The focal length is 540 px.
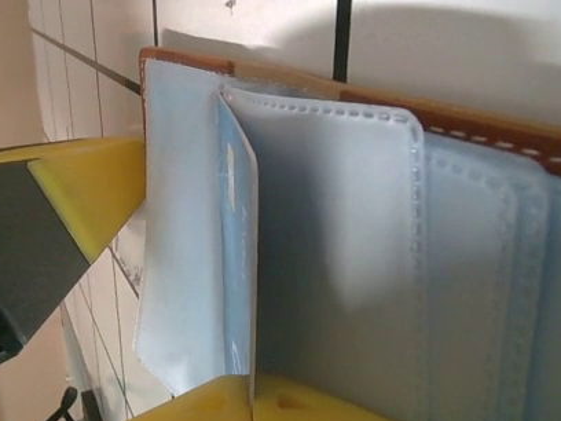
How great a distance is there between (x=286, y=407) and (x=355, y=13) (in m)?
0.059

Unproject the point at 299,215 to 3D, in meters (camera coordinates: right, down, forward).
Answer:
(0.003, 0.001, 0.089)

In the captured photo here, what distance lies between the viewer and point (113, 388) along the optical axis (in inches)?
14.61

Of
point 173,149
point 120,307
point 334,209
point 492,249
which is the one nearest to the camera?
point 492,249

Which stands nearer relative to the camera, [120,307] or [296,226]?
[296,226]

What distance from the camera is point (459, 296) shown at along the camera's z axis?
0.214 feet

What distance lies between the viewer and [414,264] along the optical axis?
7.0 centimetres

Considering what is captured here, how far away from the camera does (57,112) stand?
1.376 feet

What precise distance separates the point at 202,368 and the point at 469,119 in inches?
3.76

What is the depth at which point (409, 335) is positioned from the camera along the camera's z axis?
0.240ft

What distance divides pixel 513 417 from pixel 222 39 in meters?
0.097

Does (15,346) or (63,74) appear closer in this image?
(15,346)

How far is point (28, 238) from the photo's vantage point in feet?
0.493

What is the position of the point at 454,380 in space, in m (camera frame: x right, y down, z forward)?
(0.021, 0.021, 0.068)

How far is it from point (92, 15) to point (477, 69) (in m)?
0.227

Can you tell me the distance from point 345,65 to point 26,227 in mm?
108

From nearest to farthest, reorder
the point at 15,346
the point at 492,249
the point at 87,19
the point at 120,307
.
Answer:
the point at 492,249 → the point at 15,346 → the point at 87,19 → the point at 120,307

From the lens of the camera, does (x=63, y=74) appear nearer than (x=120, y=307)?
No

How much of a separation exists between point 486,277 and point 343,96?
37 mm

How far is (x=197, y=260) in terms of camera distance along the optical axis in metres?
0.130

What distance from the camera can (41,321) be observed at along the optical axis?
0.158m

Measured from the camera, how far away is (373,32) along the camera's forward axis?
79mm

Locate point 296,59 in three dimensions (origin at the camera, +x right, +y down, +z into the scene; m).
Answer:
(0.003, -0.027, 0.099)
